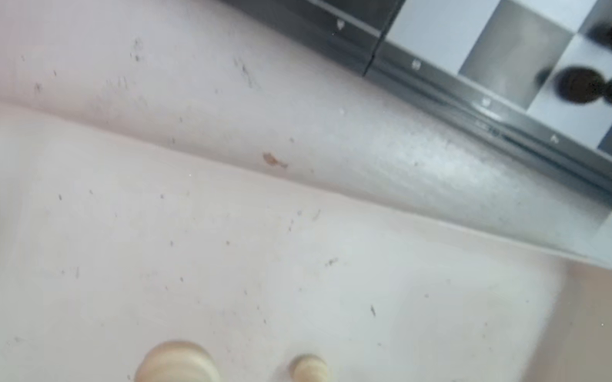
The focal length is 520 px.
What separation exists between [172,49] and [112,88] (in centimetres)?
2.9

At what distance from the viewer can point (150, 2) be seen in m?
0.190

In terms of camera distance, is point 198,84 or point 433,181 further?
point 433,181

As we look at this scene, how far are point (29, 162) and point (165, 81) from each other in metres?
0.067

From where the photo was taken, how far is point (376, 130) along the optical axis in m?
0.217

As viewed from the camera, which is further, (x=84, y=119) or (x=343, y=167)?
(x=343, y=167)

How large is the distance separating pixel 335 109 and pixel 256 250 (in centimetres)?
6.3

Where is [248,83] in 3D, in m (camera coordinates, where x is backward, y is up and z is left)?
(-0.204, 0.040, 0.024)

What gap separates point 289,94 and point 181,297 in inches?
3.68

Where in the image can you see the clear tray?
(67, 220)

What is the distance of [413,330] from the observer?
0.789 feet

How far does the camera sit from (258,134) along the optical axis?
0.688 ft

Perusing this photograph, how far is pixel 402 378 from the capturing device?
24.6 centimetres

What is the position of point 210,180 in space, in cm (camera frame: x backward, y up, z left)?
(-21.1, 0.4, 4.0)

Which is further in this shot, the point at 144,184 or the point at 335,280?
the point at 335,280

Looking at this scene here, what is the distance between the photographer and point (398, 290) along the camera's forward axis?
0.235 meters

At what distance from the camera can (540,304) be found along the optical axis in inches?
9.66

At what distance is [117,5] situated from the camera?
7.42 inches
